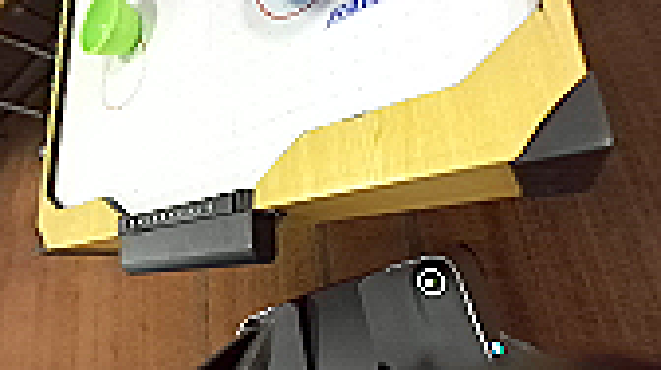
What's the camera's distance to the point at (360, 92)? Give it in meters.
~0.312 m
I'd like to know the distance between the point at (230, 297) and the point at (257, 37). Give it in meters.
~1.221 m
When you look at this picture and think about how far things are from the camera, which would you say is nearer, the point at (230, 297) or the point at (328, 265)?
The point at (328, 265)
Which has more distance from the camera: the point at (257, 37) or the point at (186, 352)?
The point at (186, 352)
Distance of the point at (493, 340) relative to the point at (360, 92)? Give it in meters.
~0.548 m
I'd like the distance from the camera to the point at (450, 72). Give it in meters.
~0.270 m
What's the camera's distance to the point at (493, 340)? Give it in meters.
~0.631 m
